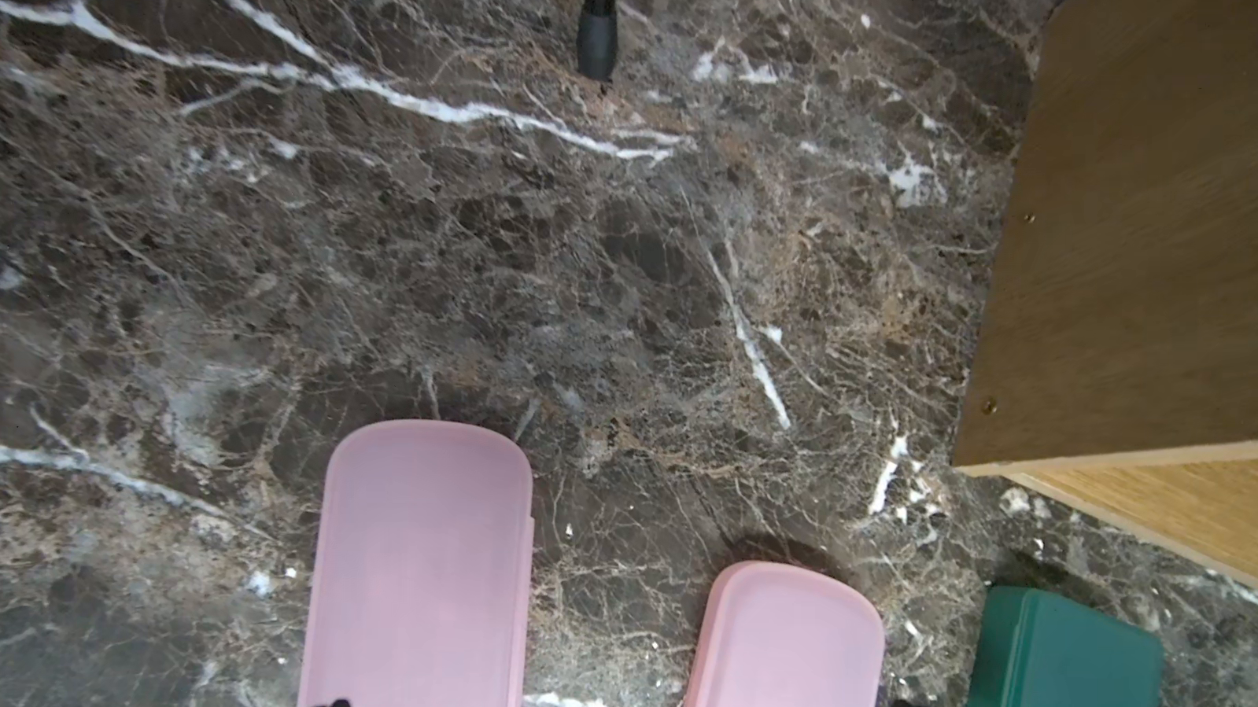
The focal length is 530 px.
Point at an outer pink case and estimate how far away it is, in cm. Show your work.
Pixel: (426, 529)
Opposite edges: (303, 664), (521, 679)
Apparent size = √((521 − 303)² + (679 − 664)²) = 219 px
True size ≈ 7.4 cm
Depth = focal length × true size / apparent size = 530 × 7.4 / 219 = 17.9 cm
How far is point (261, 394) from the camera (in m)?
0.205
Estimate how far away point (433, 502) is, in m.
0.193
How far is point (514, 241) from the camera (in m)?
0.231
